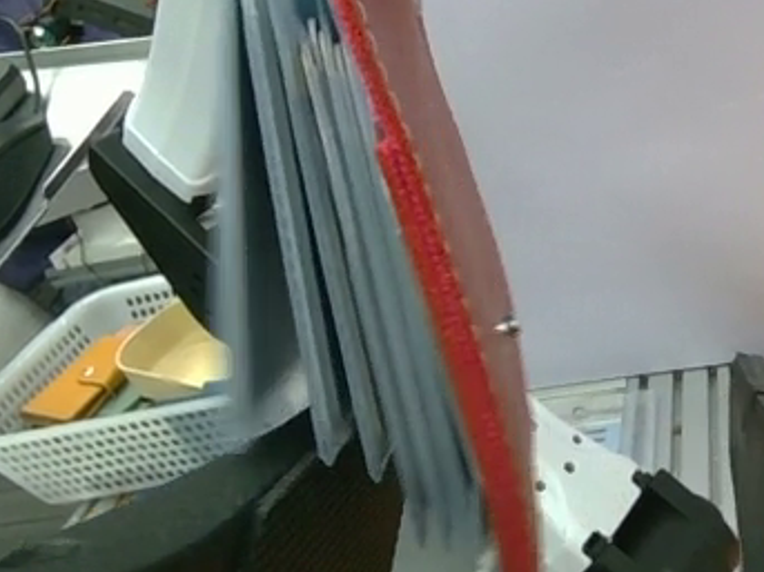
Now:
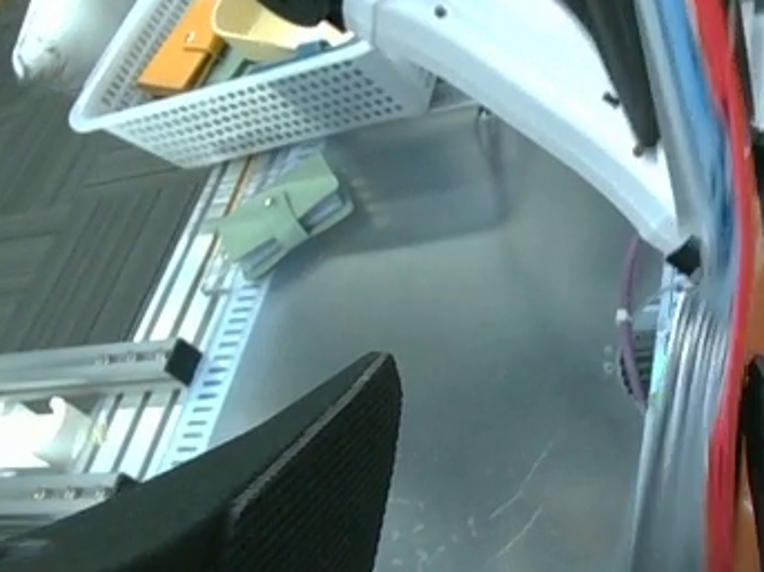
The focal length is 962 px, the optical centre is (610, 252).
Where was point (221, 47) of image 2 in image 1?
[119, 383]
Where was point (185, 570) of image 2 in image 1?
on the gripper
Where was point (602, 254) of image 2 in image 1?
out of view
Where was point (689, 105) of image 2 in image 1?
moved
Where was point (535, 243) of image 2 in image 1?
out of view
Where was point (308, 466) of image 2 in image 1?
on the gripper
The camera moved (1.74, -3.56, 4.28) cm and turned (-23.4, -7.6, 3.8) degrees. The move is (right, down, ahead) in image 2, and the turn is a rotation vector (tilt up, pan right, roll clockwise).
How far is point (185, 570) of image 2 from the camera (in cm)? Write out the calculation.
Same point in image 1: it moves with the camera, so can't triangulate
Depth by eye ~ 7.5 cm
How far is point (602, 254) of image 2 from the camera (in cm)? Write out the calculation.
Same point in image 1: out of view, so can't triangulate
Depth by eye ~ 65.1 cm
